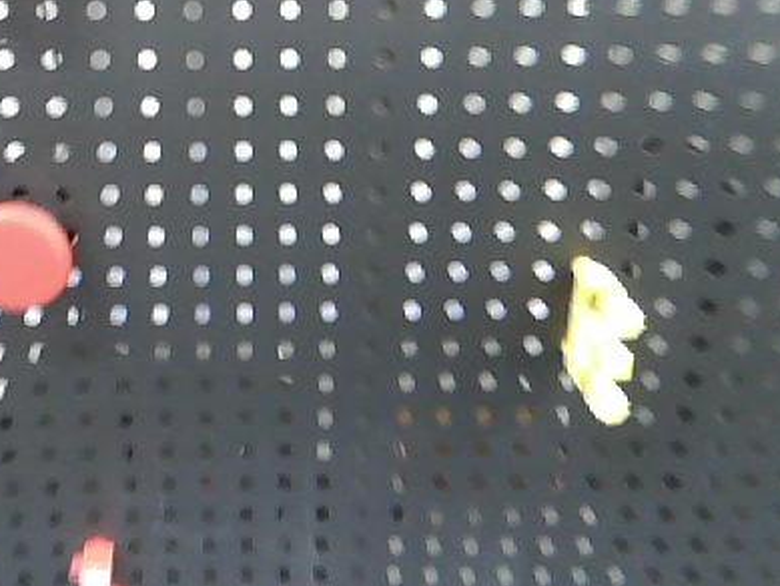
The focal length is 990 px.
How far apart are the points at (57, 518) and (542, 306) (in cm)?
20.7
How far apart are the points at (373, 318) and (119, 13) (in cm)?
13.9
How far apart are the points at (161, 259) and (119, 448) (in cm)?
8.2
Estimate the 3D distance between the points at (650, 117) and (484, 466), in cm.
14.5
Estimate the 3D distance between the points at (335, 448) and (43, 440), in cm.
11.4
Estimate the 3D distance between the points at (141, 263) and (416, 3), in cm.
12.7
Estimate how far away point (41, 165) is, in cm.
33.3
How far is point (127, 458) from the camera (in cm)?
38.7
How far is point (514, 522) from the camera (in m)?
0.403
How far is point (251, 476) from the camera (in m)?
0.394
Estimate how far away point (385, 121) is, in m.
0.329
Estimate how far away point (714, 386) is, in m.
0.380
